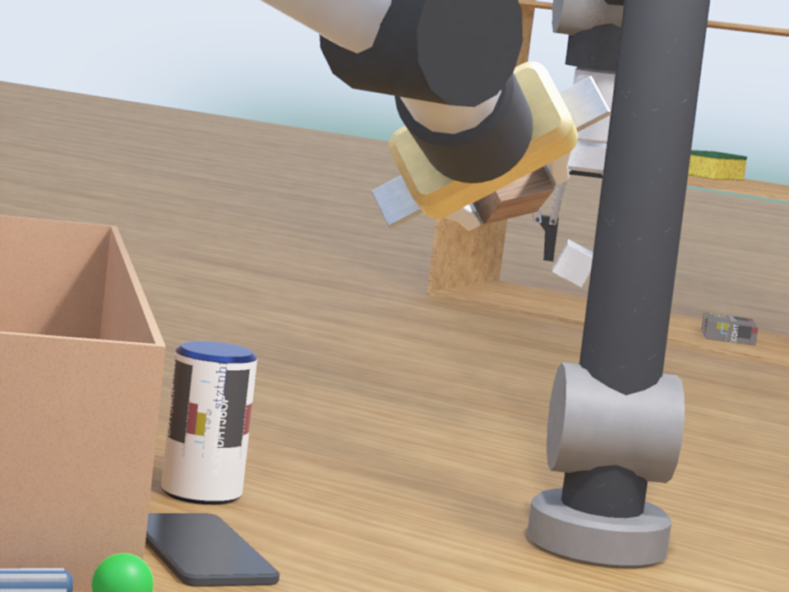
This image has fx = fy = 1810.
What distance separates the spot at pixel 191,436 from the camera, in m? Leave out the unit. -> 1.44
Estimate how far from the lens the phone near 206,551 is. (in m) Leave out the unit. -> 1.30
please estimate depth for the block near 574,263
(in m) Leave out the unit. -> 1.73
